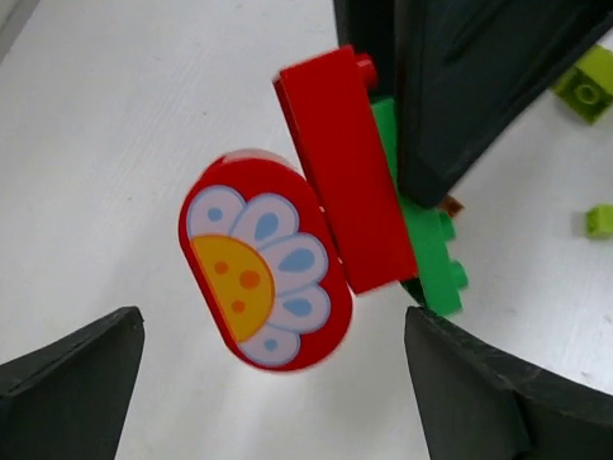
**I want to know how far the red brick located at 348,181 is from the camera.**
13.2 cm

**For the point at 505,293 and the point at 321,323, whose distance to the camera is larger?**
The point at 505,293

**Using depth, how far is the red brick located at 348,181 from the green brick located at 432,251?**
3.0 cm

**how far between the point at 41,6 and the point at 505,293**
38.6 cm

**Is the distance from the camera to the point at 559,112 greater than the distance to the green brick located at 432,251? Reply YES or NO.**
YES

